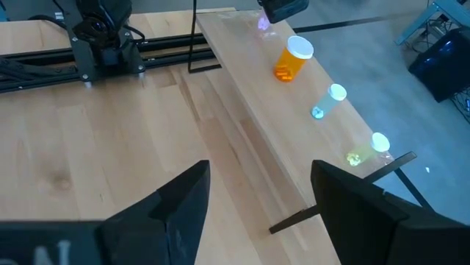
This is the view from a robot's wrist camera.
### Is the yellowish bottle near <368, 150> on the right-hand or left-hand side of the orange bottle near <297, 52> in this picture?
Right.

### For the gripper to back away from the orange bottle near <297, 52>, is the correct image-space direction up or down?
Down.

### Is the cap near <336, 91> inside the sphere of radius 20cm centered on the gripper fingertips? (Y/N)
N.

### For moving the yellowish bottle near <368, 150> to the cap near <336, 91>, state the direction in the image: up or down.
Up.

